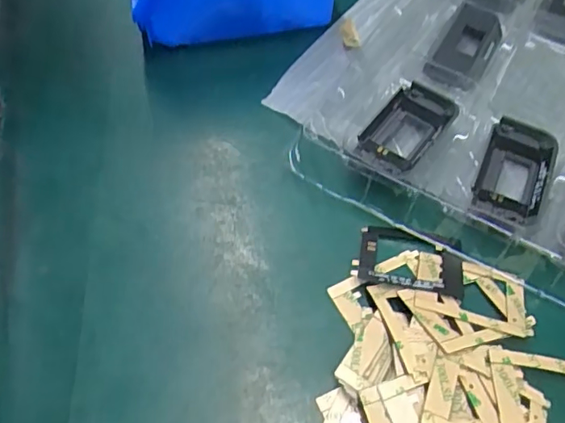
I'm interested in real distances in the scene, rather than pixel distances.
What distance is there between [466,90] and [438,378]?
19.0cm

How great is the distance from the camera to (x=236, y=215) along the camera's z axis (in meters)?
0.31

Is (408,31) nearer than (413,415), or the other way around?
(413,415)

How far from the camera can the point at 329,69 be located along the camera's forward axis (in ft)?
1.20

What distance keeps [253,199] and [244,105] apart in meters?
0.07

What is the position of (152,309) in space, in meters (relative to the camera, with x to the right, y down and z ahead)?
(-0.064, 0.049, 0.275)

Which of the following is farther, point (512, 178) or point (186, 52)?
point (186, 52)

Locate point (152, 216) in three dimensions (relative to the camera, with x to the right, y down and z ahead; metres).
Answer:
(-0.072, 0.003, 0.305)

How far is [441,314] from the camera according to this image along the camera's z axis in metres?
0.26

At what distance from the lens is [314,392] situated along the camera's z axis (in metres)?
0.25

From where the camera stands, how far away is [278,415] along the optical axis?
0.25 m

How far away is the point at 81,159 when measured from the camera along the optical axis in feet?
1.09

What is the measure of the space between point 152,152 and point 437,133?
0.555 feet

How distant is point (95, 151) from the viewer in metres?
0.34

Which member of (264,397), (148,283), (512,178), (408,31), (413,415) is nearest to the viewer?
(413,415)

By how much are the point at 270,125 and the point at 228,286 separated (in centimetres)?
11.1

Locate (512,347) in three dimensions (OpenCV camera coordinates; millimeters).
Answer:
(104, 62, 251)

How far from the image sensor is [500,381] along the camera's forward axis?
0.24 metres

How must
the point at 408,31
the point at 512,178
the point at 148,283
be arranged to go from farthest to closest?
the point at 408,31
the point at 512,178
the point at 148,283

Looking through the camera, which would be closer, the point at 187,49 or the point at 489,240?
the point at 489,240

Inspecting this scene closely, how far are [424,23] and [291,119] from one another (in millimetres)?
123

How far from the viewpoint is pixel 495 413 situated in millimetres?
231

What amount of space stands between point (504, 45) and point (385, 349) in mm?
232
